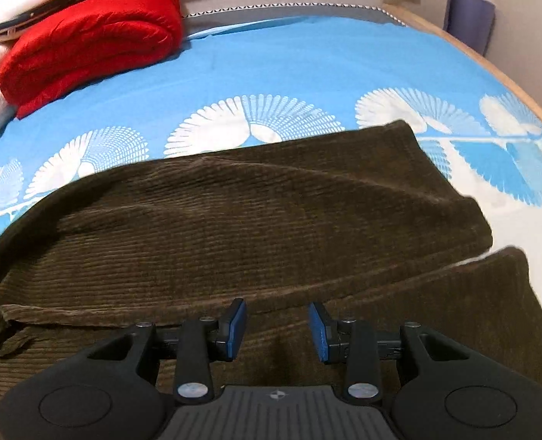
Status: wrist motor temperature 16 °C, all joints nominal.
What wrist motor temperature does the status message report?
The status message reports a wrist motor temperature of 16 °C.
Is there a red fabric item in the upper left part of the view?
Yes, there is.
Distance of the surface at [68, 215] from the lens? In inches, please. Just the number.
12.3
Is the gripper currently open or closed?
It is open.
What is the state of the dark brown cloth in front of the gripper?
The dark brown cloth is loosely folded, with layers overlapping one another.
